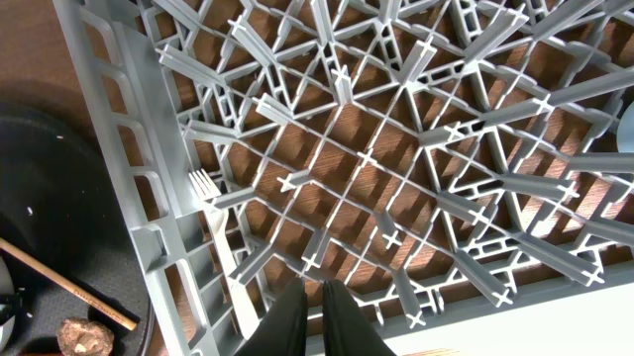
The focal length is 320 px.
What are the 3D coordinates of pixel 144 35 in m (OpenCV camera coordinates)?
(-0.147, -0.123, 0.275)

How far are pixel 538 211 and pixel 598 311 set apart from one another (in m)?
0.092

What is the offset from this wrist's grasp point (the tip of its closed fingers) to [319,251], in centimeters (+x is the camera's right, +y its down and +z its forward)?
(0.4, 2.2, 15.5)

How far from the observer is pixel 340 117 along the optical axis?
0.278 m

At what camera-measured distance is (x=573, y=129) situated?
0.253 m

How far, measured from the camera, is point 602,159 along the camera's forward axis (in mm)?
225

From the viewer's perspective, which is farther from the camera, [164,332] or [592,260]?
[592,260]

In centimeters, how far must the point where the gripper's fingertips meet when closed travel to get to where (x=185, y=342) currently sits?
16.8

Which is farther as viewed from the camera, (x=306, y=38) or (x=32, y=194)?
(x=32, y=194)

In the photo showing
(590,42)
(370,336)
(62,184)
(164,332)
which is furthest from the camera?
(62,184)

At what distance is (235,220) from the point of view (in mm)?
287

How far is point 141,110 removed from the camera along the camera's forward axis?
240mm

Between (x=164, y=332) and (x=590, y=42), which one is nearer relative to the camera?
(x=164, y=332)

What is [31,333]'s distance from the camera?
33.4 centimetres

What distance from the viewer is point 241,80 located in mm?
283

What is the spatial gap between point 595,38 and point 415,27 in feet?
0.448

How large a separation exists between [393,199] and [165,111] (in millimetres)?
207

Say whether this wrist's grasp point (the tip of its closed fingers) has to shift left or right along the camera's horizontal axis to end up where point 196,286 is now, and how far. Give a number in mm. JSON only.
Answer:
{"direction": "left", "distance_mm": 90}

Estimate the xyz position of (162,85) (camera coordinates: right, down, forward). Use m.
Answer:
(-0.132, -0.080, 0.278)

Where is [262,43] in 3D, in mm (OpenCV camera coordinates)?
(-38, -98, 234)

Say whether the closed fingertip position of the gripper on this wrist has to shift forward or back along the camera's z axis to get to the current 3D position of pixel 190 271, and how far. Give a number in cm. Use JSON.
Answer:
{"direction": "forward", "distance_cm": 14.6}

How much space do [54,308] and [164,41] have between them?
0.292 meters

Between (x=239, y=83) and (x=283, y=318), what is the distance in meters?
0.251

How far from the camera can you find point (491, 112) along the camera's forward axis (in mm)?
241

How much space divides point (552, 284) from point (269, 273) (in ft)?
0.778

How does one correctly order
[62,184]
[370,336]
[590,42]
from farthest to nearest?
[62,184] → [590,42] → [370,336]

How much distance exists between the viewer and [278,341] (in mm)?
59
